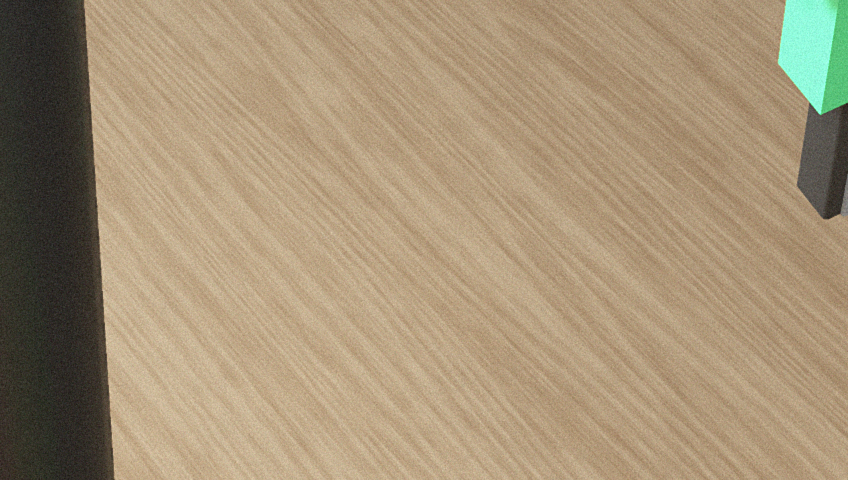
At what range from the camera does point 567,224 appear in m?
2.207

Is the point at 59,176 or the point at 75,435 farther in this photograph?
the point at 75,435

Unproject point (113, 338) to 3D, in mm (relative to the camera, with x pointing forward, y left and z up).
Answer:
(2087, 276, -88)

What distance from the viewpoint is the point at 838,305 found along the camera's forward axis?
213.0 cm

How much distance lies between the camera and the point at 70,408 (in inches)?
18.65

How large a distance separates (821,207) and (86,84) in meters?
0.364

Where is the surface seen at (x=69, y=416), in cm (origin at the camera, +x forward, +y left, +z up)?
(47.5, 7.2, -3.6)

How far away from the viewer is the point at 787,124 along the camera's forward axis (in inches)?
91.40

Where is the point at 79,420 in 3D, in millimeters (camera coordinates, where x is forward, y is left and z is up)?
(478, 70, -37)

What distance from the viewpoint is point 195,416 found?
2.017 meters

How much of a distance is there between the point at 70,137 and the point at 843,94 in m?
0.320

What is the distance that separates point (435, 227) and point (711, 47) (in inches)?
15.77

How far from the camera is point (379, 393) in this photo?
204.1 cm

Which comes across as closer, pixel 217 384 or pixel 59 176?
pixel 59 176

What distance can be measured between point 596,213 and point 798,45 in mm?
1532

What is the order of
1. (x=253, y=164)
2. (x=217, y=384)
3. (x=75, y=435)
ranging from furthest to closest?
(x=253, y=164) → (x=217, y=384) → (x=75, y=435)

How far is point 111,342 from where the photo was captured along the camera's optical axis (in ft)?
6.833

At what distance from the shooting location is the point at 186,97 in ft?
7.679

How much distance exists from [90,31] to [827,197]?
5.753 feet

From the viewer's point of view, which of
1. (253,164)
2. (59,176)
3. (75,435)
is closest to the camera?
(59,176)

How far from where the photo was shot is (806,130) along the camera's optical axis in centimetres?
73.5

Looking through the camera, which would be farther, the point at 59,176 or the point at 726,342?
the point at 726,342

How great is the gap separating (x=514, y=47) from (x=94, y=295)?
77.17 inches
